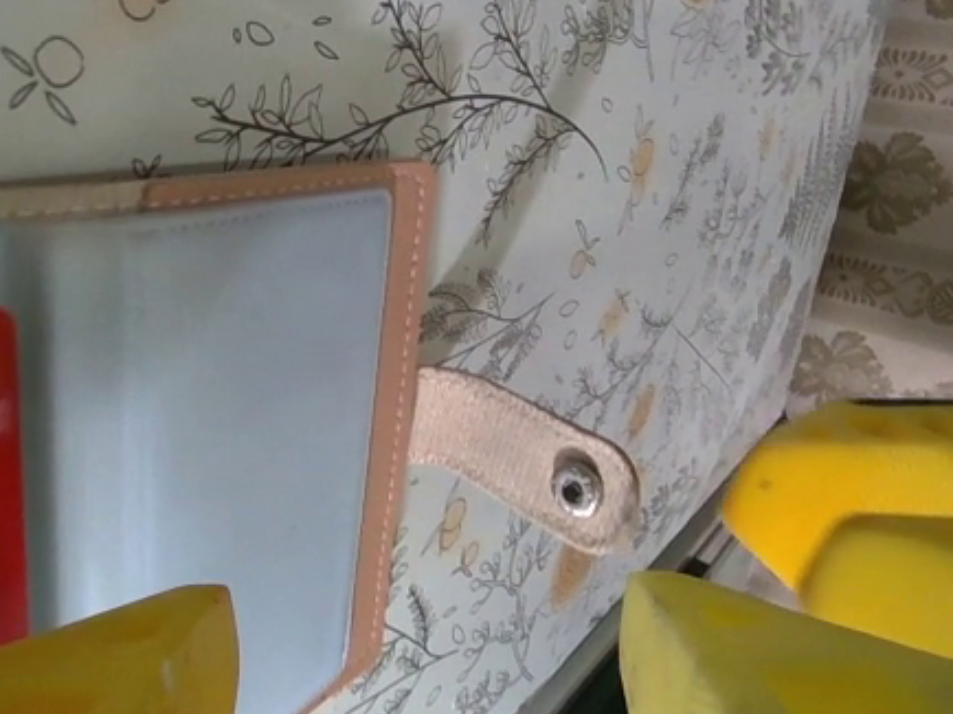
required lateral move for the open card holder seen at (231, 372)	left
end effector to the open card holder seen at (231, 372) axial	3 cm
